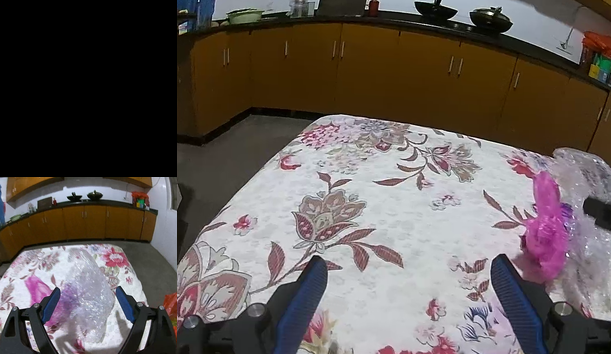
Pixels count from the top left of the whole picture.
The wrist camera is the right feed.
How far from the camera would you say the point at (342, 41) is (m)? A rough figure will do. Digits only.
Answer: 1.4
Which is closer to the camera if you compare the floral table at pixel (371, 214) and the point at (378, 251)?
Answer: point at (378, 251)
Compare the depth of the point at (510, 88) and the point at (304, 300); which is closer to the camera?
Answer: point at (304, 300)
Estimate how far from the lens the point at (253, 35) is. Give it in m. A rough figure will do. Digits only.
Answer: 1.4
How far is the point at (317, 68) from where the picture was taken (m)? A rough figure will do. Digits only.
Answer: 1.5
